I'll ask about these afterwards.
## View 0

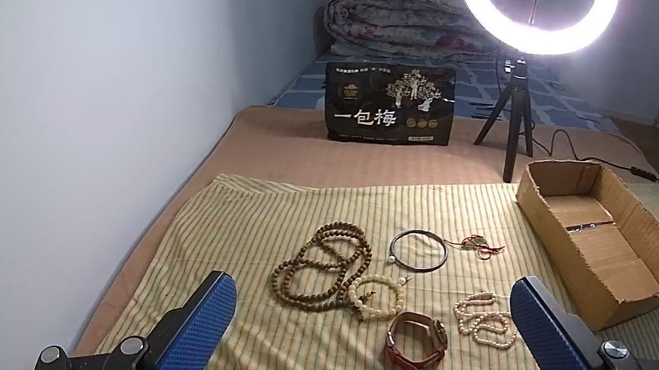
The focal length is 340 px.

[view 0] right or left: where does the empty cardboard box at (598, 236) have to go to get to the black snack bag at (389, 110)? left
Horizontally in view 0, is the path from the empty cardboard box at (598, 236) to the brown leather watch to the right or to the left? left
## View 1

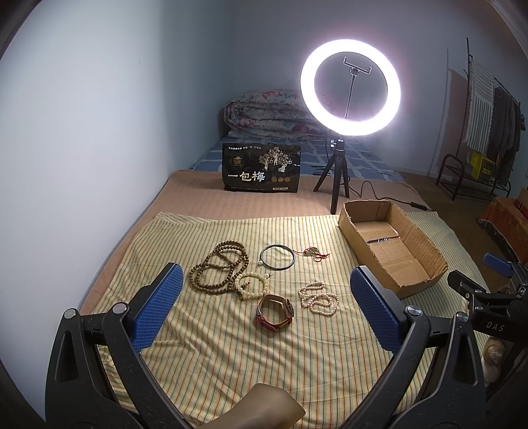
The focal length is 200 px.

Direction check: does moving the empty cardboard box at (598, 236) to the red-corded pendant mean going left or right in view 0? left
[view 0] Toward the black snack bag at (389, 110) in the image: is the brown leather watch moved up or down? up
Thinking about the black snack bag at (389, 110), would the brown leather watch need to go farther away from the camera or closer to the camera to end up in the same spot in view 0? farther
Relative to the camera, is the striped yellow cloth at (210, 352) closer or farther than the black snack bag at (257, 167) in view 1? closer
